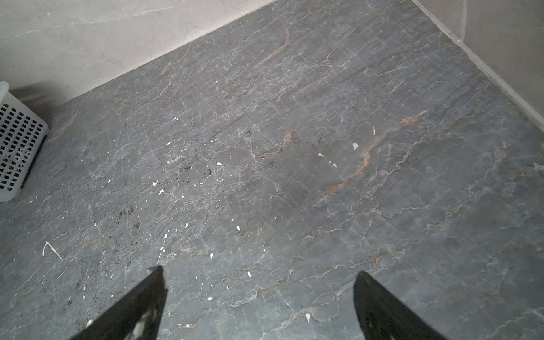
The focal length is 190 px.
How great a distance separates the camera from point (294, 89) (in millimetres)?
332

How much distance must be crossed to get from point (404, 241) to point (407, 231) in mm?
11

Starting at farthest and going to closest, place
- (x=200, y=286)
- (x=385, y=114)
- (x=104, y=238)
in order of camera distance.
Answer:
1. (x=104, y=238)
2. (x=385, y=114)
3. (x=200, y=286)

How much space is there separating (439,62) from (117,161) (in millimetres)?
571

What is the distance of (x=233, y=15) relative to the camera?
456 mm

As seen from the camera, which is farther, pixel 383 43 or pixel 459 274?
pixel 383 43

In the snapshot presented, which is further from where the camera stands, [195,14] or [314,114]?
[195,14]

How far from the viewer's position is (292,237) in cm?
24.6

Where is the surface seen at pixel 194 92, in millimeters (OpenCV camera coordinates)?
(-161, -149, 385)

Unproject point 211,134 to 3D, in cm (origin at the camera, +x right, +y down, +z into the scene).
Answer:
(-10.9, -5.9, 33.6)

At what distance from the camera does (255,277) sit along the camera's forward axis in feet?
0.78

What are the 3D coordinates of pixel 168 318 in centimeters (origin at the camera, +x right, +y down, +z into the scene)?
(-13.5, 18.2, 24.1)

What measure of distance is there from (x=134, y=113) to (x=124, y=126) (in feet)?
0.11

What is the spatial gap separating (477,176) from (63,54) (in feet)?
2.64

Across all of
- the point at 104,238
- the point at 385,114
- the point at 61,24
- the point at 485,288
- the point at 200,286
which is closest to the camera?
the point at 485,288

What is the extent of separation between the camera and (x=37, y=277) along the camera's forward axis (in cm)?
30.8

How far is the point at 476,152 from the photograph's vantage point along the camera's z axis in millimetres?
238

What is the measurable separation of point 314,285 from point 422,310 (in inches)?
4.05

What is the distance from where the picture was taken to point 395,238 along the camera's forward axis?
0.733 ft

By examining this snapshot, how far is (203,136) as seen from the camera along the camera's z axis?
338 millimetres

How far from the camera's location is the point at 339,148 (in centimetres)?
27.6

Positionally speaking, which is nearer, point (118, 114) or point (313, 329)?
point (313, 329)
